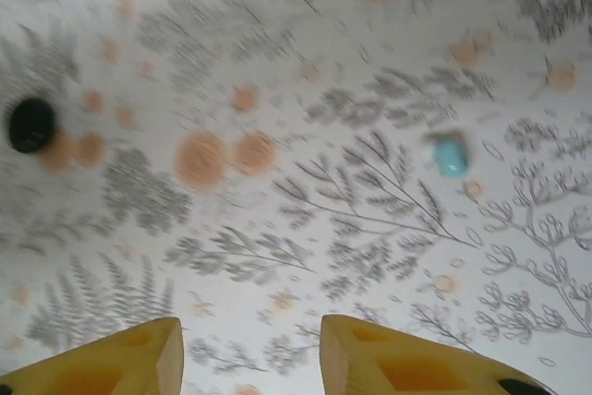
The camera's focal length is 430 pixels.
Which way in the image should the loose teal earbud @ (450, 155) be dragged so it ends up nearer the black earbud @ (32, 124), right or left?
left

Moving from the black earbud @ (32, 124) to the loose teal earbud @ (450, 155), does the horizontal pixel coordinate increase?
yes

